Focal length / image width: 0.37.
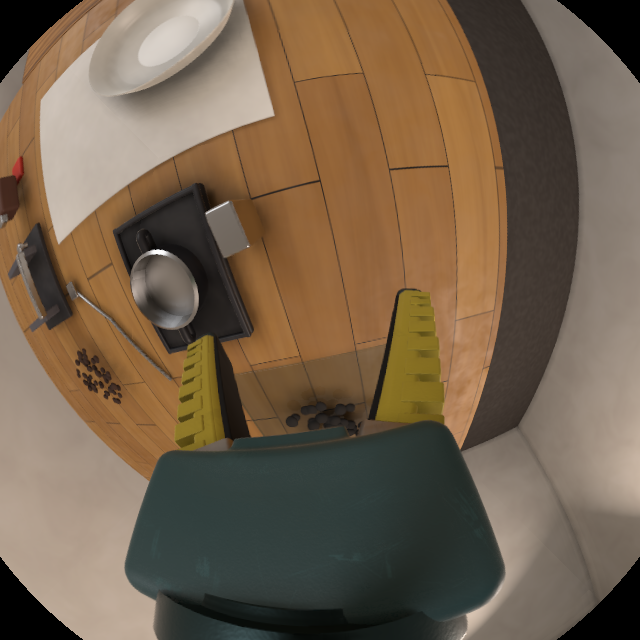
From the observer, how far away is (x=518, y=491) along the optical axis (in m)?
1.332

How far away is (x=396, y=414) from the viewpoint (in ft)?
0.199

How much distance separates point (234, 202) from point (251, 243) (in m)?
0.040

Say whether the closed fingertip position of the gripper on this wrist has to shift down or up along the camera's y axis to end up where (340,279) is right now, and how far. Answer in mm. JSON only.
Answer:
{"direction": "up", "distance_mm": 57}

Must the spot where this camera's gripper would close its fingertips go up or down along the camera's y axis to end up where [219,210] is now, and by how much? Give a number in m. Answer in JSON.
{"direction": "up", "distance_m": 0.098}

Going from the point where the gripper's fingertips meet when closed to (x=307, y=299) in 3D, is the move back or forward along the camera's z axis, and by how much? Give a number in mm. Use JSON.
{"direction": "forward", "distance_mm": 162}

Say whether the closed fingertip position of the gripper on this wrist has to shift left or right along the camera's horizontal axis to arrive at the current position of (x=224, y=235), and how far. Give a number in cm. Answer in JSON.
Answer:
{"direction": "left", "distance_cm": 7.4}

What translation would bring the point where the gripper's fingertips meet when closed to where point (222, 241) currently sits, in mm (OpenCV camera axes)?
(-76, -74, 47)

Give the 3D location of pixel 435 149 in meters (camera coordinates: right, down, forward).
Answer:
(0.137, -0.202, 0.211)

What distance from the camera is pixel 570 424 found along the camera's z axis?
1.111m

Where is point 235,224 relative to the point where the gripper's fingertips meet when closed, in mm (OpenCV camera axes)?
(-63, -87, 41)

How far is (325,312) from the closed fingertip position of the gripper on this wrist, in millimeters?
173

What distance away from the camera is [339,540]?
0.028 metres

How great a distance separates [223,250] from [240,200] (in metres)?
0.052

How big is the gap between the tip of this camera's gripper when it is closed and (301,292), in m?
0.163

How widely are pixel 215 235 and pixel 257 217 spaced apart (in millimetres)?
72

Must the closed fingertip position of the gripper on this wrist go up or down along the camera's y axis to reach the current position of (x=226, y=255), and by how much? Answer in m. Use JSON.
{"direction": "up", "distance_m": 0.063}

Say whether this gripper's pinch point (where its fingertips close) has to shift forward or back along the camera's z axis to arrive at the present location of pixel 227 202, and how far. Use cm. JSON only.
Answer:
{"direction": "forward", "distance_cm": 3.1}

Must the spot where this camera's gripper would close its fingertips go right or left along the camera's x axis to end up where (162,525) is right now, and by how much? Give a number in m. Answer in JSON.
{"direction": "left", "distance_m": 0.027}

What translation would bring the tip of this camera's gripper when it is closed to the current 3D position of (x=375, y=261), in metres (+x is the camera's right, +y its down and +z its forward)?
(0.075, -0.078, 0.140)
